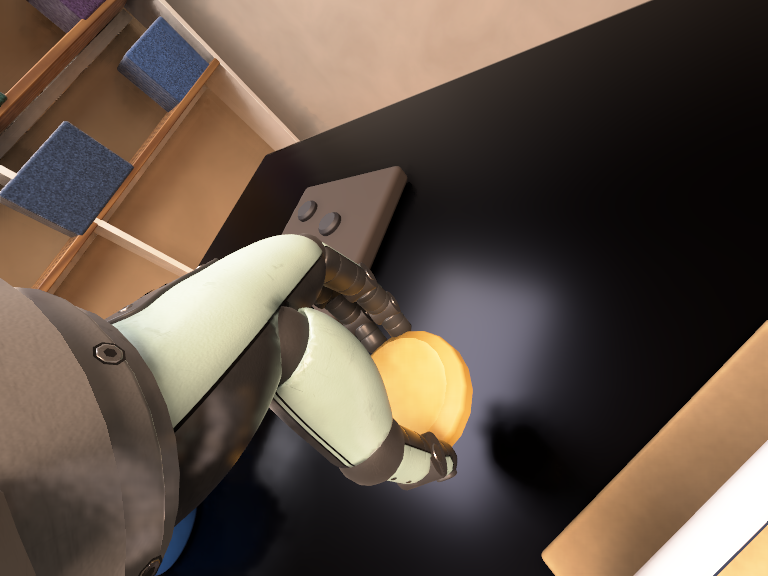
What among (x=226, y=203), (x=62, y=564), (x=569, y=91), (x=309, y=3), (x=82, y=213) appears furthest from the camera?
(x=226, y=203)

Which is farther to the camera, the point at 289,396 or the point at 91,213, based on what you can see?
the point at 91,213

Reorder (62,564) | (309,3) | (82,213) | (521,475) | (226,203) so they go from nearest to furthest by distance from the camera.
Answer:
(62,564)
(521,475)
(82,213)
(309,3)
(226,203)

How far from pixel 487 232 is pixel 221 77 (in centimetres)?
237.6

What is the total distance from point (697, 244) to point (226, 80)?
2504 mm

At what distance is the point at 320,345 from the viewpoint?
0.088 m

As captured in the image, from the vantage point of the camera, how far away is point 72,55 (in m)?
1.654

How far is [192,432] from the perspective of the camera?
5.7cm

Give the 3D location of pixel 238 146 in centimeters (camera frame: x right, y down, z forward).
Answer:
(-102.3, -99.5, 243.0)

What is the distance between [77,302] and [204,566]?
82.14 inches

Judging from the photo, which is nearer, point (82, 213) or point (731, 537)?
point (731, 537)

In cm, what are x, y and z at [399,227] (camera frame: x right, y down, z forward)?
(1.9, -7.3, 41.9)

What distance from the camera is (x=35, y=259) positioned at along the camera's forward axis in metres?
1.705

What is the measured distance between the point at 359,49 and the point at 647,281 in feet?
7.065

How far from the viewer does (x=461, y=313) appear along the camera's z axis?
1.013 feet

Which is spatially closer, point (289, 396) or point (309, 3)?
point (289, 396)

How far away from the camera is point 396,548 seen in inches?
9.65

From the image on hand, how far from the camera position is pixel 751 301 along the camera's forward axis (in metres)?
0.199

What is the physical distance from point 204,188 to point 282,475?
2373 millimetres

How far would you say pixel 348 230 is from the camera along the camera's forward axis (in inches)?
16.90

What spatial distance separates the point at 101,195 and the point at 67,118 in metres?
0.557

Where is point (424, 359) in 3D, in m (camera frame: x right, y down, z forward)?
(0.021, 0.037, 0.177)

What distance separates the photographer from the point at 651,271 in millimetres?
237
